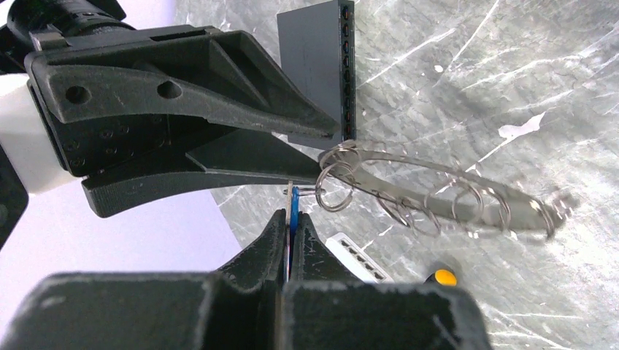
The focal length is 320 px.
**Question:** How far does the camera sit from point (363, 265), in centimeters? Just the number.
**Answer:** 39.8

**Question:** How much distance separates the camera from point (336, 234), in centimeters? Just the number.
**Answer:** 43.6

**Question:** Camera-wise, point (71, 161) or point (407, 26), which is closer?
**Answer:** point (71, 161)

